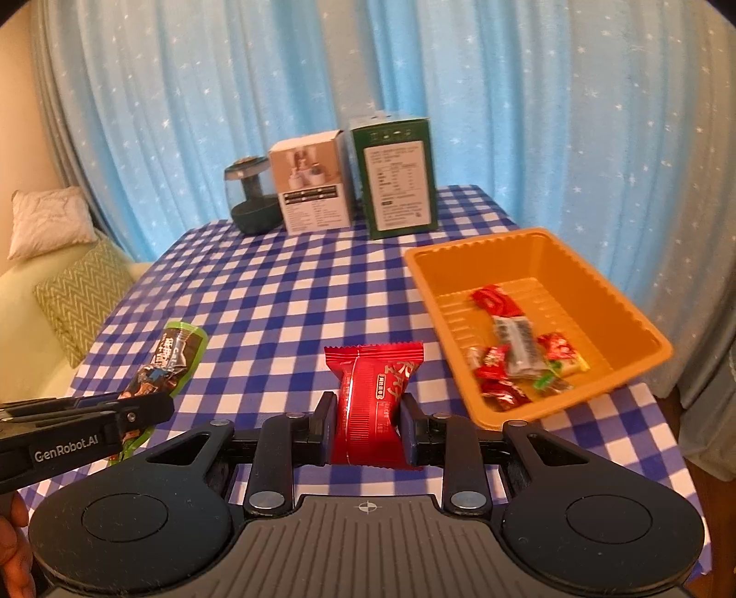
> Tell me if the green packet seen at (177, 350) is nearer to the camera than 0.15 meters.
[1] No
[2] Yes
[1] No
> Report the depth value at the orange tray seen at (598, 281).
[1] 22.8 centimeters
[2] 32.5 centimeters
[2] 32.5 centimeters
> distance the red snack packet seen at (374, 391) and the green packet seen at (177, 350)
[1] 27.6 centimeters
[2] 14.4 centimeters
[2] 14.4 centimeters
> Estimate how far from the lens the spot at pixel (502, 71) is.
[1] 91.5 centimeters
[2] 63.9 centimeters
[2] 63.9 centimeters
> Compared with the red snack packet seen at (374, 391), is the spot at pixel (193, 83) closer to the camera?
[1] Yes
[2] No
[2] No
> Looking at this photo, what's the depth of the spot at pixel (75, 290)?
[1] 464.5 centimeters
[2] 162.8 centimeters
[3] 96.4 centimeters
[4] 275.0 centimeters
[3] 96.4 centimeters
